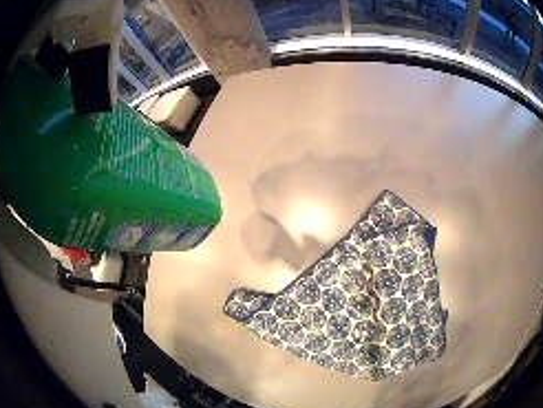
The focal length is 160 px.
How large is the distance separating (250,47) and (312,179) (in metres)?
1.29

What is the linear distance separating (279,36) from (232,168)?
6.067 ft

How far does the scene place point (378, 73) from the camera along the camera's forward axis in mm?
309

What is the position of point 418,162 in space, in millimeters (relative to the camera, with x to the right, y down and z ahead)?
(277, -72, 236)

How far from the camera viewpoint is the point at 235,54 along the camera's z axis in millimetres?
928

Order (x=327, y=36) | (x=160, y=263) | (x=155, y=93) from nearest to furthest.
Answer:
(x=160, y=263) < (x=327, y=36) < (x=155, y=93)

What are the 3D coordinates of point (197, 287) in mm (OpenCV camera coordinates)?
(-160, 183, 330)

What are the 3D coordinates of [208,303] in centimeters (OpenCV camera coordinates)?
(-13.2, 20.7, 31.2)

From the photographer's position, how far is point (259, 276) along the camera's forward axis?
0.957ft

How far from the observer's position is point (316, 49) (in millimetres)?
989

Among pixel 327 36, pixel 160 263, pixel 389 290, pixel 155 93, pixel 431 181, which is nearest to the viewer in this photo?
pixel 389 290

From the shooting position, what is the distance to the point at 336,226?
0.883 feet

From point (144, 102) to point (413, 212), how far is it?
10.543 ft

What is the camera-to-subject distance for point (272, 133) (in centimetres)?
37.2

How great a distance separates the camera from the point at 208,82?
154.5 cm

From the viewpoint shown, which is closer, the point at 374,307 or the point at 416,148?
the point at 374,307

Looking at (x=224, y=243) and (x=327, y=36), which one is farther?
(x=327, y=36)

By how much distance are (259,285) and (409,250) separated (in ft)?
0.82

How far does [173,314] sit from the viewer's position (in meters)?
0.33

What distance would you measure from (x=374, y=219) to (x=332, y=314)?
0.16 m

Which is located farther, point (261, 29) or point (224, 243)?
point (261, 29)

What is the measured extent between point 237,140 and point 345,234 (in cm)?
33.6

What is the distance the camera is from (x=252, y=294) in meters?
0.27
